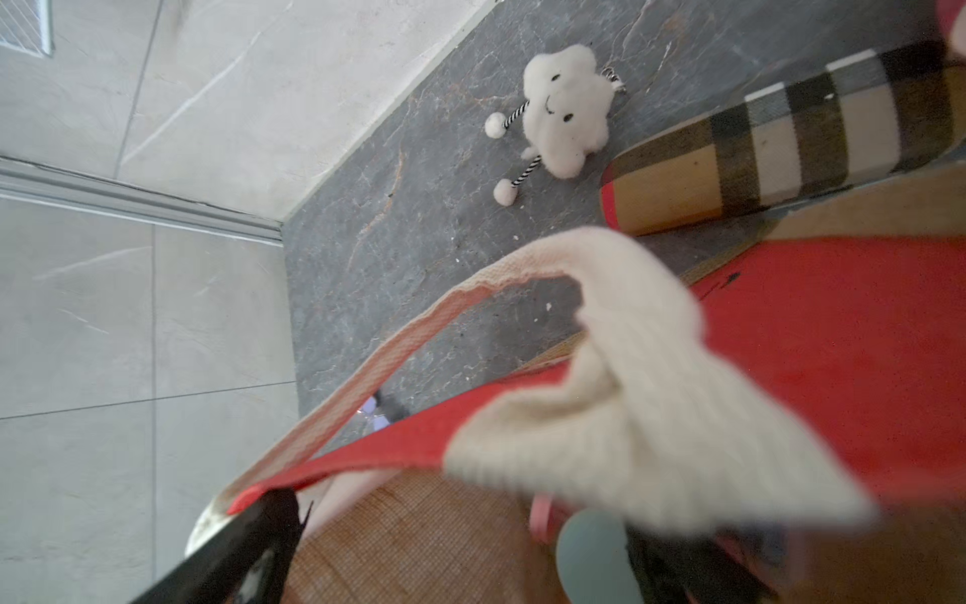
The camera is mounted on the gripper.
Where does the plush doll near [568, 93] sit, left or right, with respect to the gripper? The plush doll near [568, 93]? right.
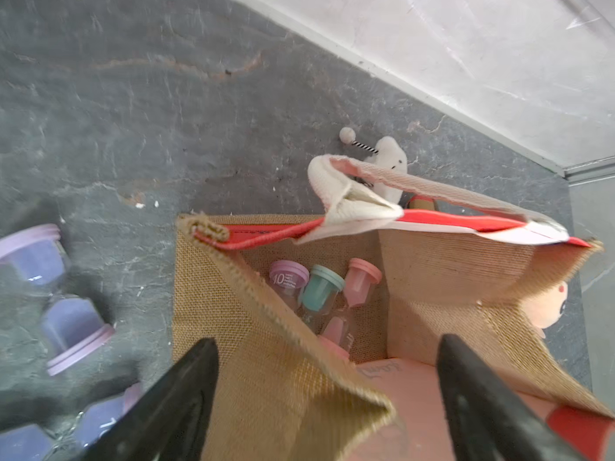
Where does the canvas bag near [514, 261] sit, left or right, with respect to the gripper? The canvas bag near [514, 261]? right.
